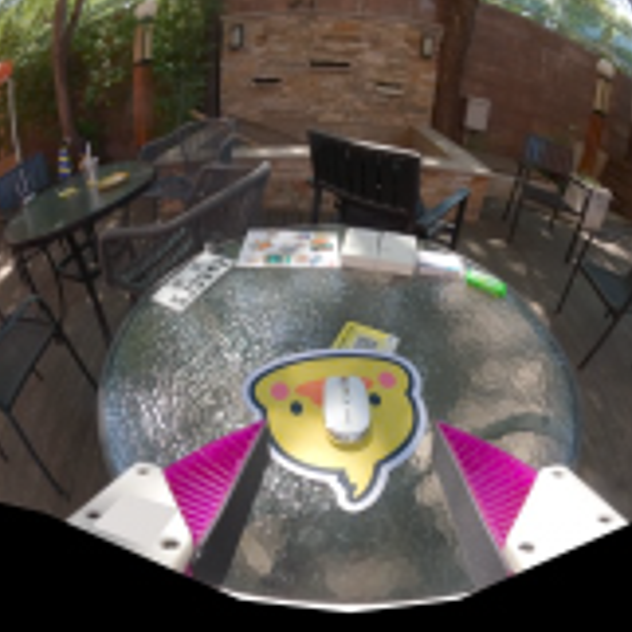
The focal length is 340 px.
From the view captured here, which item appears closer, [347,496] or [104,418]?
[347,496]

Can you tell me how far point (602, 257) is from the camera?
237.3 cm

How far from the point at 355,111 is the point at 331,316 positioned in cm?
390.2

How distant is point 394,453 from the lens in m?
0.388

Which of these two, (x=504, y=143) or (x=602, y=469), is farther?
(x=504, y=143)

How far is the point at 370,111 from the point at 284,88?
1.086m

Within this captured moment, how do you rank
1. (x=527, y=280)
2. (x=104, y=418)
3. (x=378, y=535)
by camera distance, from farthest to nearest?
(x=527, y=280), (x=104, y=418), (x=378, y=535)

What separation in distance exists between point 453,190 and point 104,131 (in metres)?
3.995

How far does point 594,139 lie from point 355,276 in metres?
4.203

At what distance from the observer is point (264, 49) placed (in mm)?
3058

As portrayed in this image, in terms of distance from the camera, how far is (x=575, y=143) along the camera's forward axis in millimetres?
3234

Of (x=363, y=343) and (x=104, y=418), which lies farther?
(x=363, y=343)

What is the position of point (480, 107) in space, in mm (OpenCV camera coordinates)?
(2090, -2717, 3489)

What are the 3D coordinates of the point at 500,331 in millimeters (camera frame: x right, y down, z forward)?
(329, 31, 554)

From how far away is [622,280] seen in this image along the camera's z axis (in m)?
1.330

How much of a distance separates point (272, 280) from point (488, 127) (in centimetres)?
467.4

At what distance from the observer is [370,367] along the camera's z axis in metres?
0.493

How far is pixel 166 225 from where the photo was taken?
85.6cm

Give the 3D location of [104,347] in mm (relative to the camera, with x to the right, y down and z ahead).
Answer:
(-1090, 169, 1504)

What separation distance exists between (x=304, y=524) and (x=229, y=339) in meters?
0.303

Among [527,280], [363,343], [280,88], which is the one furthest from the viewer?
[280,88]

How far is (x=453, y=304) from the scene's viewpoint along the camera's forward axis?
609 mm

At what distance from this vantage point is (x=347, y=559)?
0.290 m
